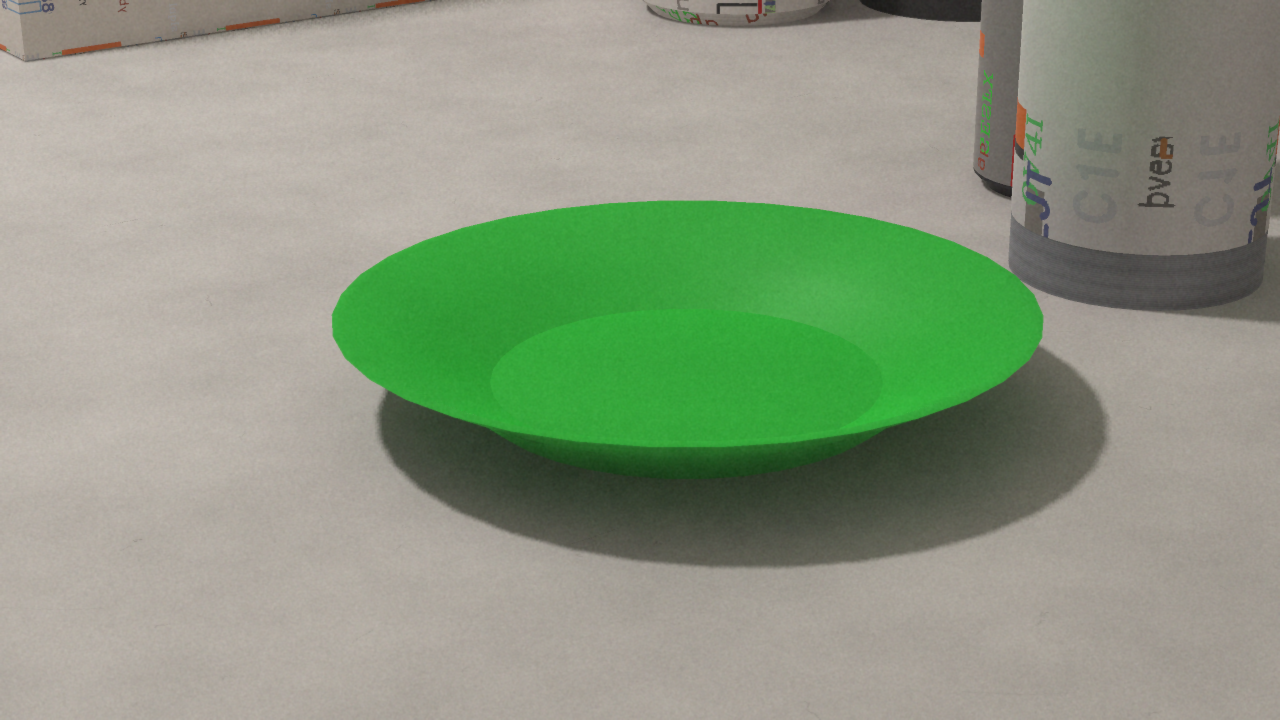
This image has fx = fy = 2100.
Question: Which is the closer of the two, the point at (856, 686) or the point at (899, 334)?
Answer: the point at (856, 686)

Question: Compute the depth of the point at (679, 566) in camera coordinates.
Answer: 40.7 cm

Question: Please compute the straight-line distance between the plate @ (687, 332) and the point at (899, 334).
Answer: 5.2 cm

